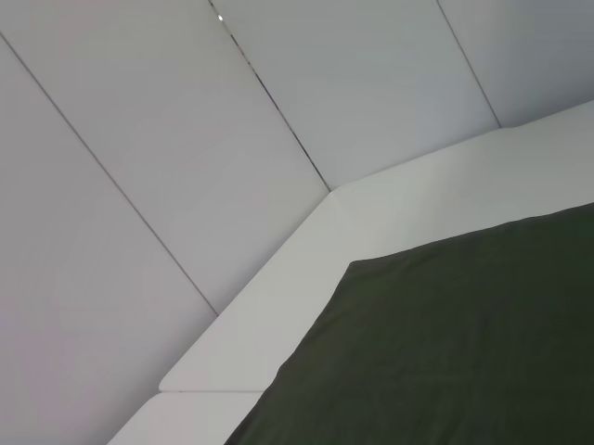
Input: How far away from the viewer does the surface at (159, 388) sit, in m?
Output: Close to 0.861 meters.
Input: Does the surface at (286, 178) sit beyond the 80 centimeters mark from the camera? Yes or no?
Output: Yes.
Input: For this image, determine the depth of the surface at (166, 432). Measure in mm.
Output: Its depth is about 725 millimeters.
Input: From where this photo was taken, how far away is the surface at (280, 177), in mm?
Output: It's 1159 millimeters away.
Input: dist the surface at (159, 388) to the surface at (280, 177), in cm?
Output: Roughly 49.0 centimeters.
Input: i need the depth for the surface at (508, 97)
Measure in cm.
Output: Roughly 93.4 centimeters.
